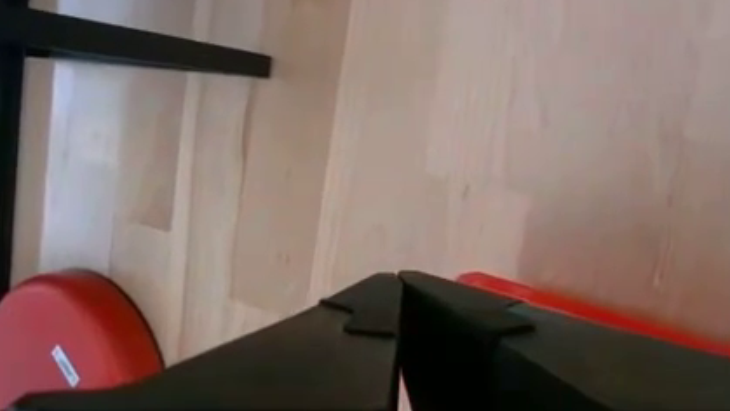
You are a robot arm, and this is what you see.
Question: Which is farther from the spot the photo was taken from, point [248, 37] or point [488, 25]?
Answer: Point [248, 37].

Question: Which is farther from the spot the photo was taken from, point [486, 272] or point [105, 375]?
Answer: Point [105, 375].

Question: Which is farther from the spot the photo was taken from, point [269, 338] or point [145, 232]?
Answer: Point [145, 232].

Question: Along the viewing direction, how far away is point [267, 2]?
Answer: 27.5 cm.

